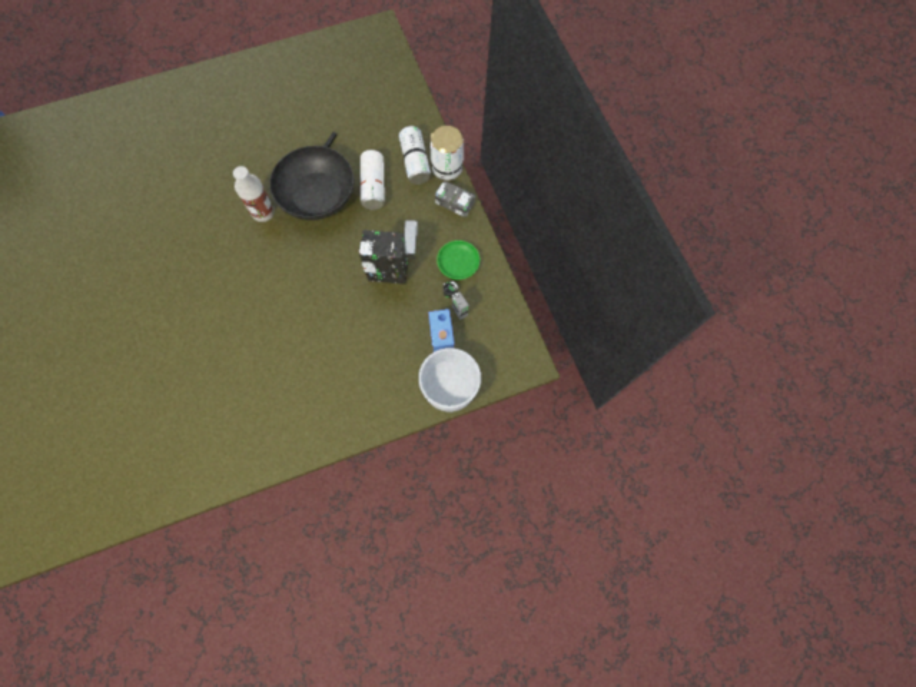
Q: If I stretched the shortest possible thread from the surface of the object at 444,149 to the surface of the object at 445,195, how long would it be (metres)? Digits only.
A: 0.024
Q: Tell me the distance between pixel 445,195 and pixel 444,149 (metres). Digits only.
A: 0.102
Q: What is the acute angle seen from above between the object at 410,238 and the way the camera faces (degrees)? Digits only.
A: 0
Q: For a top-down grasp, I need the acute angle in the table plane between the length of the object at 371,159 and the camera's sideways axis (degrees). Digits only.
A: 86
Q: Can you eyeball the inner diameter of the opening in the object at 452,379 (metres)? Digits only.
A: 0.117
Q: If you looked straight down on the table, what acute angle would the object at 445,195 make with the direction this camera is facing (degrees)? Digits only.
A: 64
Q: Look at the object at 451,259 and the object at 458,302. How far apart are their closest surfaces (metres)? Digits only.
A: 0.052
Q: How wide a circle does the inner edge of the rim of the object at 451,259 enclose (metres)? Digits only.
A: 0.092
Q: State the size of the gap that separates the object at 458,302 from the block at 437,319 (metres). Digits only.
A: 0.020
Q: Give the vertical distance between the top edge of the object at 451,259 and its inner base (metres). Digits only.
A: 0.013
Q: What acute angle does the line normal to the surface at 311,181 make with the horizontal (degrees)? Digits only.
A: 89
